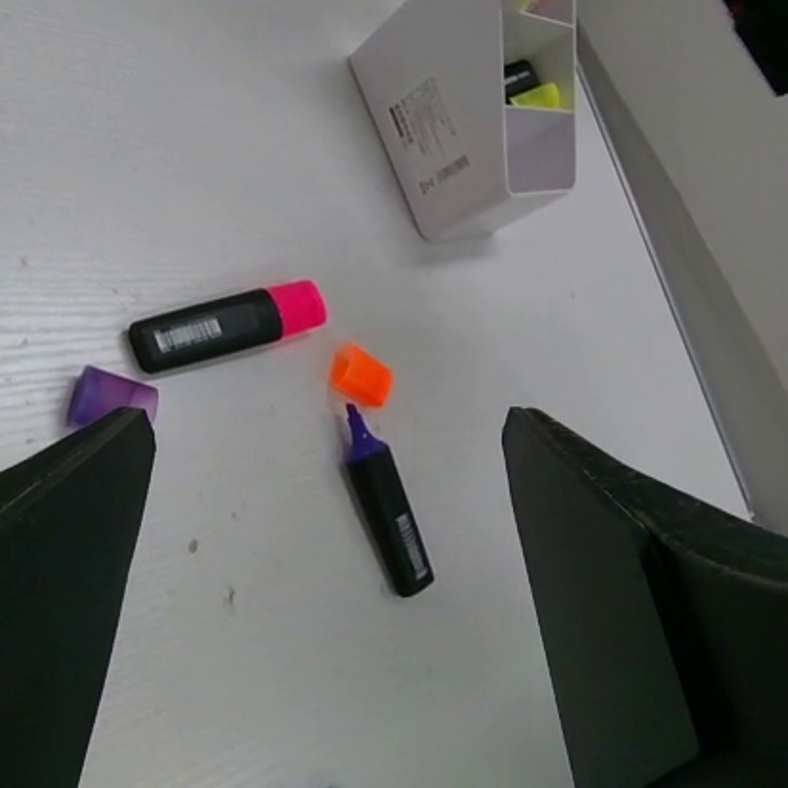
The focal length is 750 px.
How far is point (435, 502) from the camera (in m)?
0.414
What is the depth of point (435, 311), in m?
0.474
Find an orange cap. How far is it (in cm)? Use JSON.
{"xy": [359, 376], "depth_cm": 39.1}
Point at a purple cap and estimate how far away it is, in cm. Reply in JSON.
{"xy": [102, 392], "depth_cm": 29.1}
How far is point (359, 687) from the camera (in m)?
0.339
